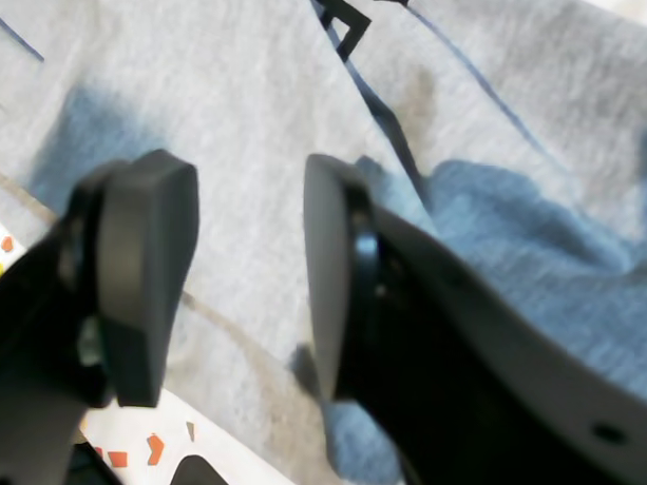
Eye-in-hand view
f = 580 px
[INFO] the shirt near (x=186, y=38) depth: 24 centimeters
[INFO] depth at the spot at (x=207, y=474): 22 centimeters
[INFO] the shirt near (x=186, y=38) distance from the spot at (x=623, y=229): 18 centimeters
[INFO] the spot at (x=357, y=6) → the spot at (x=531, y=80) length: 7 centimeters
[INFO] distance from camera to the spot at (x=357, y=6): 22 centimeters
